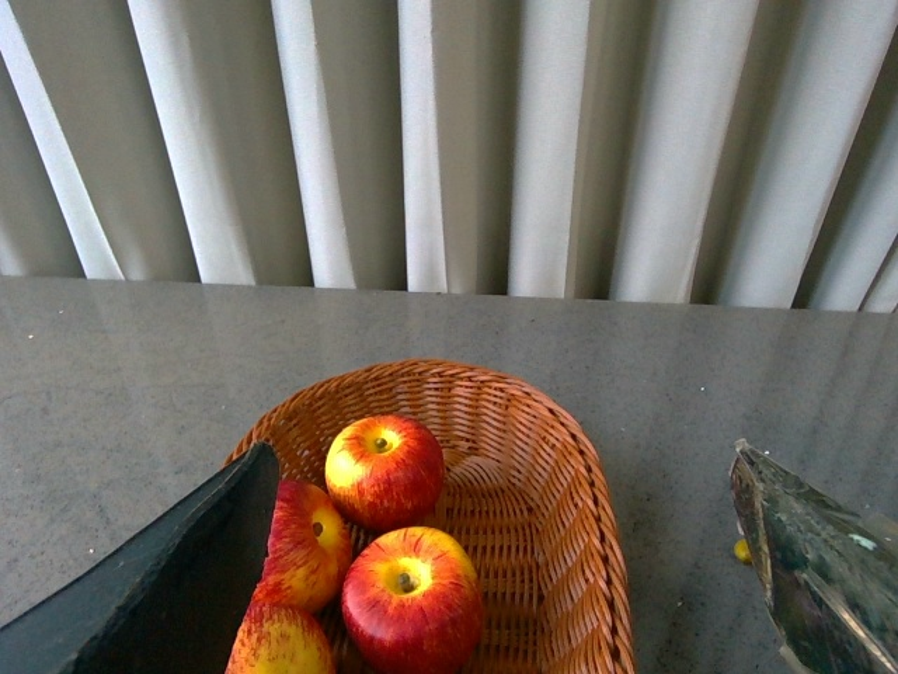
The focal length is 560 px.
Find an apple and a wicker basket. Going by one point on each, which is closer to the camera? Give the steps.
Apple: at (413, 603), depth ≈ 25.6 cm
Wicker basket: at (525, 504), depth ≈ 38.7 cm
Compare the depths: 25.6 < 38.7
Closer to the camera: apple
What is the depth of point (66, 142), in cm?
60.3
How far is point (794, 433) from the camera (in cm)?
47.4
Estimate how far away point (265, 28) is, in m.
0.587
